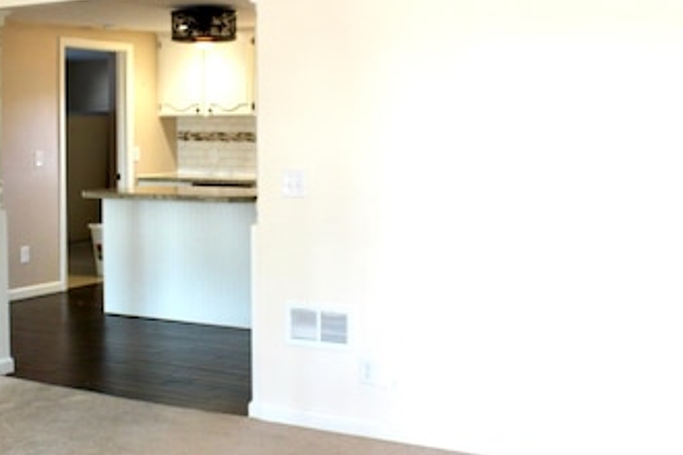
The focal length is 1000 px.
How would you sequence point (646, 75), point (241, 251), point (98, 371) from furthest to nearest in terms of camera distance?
1. point (241, 251)
2. point (98, 371)
3. point (646, 75)

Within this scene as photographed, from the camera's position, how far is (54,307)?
24.4 ft

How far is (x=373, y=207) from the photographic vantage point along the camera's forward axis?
437 centimetres

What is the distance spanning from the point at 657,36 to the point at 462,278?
121 centimetres

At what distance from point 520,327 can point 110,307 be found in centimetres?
391

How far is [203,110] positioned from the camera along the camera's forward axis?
8.61 metres

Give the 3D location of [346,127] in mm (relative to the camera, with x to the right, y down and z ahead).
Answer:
(21, -441, 4392)

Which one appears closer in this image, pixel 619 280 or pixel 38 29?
pixel 619 280

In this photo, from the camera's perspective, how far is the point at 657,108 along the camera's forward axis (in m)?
3.86

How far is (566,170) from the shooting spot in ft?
13.2

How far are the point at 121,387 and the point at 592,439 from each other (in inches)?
96.4

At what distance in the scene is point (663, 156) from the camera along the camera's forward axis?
386 cm

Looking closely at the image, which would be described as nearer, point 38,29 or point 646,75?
point 646,75

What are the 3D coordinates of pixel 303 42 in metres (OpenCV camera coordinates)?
(-0.17, -0.83, 4.44)

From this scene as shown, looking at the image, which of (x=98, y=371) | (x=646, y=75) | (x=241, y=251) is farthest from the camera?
(x=241, y=251)

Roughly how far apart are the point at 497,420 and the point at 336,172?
126 cm

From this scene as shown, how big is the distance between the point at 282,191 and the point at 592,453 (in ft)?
5.66

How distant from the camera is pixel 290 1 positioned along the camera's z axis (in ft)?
14.6

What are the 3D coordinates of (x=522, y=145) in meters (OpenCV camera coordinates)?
(0.72, -0.33, 4.08)

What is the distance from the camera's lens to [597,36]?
393cm

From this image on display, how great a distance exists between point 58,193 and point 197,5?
2127 mm

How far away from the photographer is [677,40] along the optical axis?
381 centimetres
